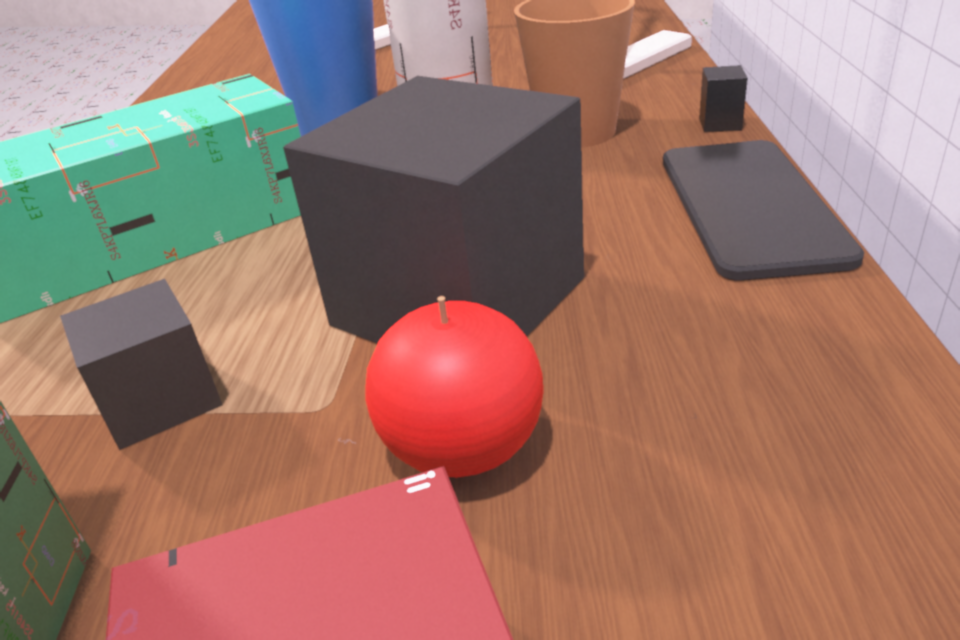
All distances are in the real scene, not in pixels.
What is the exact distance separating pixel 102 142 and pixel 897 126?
0.691 metres

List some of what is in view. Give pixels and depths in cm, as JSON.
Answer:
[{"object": "block", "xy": [723, 98], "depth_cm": 52.2}]

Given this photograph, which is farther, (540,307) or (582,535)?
(540,307)

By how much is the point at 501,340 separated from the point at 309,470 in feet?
0.324

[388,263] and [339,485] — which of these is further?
[388,263]

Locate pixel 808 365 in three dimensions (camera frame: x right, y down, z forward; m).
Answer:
(0.140, 0.019, 0.331)

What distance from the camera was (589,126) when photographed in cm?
52.6

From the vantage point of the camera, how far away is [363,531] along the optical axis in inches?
7.95

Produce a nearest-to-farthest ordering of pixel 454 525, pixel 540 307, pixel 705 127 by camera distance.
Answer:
pixel 454 525 < pixel 540 307 < pixel 705 127

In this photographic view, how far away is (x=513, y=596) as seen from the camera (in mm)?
253

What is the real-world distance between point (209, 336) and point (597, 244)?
0.211 meters

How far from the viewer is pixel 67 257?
0.424 metres

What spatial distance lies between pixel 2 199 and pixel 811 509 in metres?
0.399

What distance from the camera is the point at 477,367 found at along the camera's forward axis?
26.3 centimetres

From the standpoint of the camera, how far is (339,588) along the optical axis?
18.8 centimetres

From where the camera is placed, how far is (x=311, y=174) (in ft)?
1.089

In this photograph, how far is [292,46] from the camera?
0.536 meters

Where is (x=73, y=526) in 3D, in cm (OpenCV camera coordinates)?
(-14.4, 7.3, 27.5)
